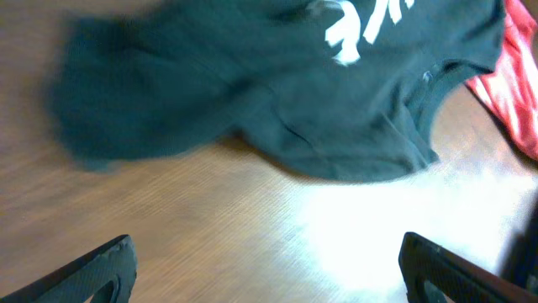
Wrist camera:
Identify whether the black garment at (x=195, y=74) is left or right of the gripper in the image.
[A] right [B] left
B

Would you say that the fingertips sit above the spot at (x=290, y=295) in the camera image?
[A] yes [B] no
A

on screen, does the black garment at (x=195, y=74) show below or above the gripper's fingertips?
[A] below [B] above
B

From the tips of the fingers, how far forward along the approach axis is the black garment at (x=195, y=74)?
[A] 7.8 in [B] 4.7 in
B

